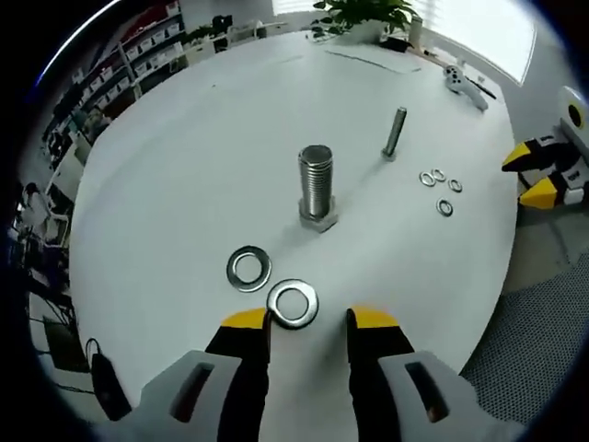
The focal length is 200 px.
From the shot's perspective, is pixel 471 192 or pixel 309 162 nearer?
pixel 309 162

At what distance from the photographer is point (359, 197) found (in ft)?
0.55

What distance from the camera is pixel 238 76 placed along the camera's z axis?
33.8 cm

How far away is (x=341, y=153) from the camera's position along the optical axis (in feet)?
0.63

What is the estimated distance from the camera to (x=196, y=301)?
13.2 cm

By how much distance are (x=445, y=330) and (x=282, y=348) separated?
128 mm

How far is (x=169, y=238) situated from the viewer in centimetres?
15.9

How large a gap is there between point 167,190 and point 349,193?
0.681 feet

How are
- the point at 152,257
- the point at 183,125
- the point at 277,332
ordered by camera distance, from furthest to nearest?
the point at 183,125 > the point at 152,257 > the point at 277,332

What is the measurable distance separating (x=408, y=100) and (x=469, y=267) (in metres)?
0.28

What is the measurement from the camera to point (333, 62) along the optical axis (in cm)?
35.2

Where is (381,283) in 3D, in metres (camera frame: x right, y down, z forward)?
(0.056, 0.044, 0.133)

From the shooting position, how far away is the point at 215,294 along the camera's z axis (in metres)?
0.14

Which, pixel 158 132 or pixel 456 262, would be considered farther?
pixel 158 132

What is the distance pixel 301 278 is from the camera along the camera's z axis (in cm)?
13.9

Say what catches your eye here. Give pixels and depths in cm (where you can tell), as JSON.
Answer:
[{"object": "white table", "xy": [184, 166], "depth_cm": 20.4}, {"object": "large steel washer", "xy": [293, 303], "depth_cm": 13.1}, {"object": "thin bolt", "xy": [394, 133], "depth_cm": 15.6}, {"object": "thick threaded stud", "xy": [316, 184], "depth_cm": 11.3}, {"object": "white controller", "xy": [471, 92]}]

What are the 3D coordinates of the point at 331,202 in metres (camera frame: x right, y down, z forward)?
(0.020, -0.017, 0.150)

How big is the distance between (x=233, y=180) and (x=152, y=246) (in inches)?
4.48
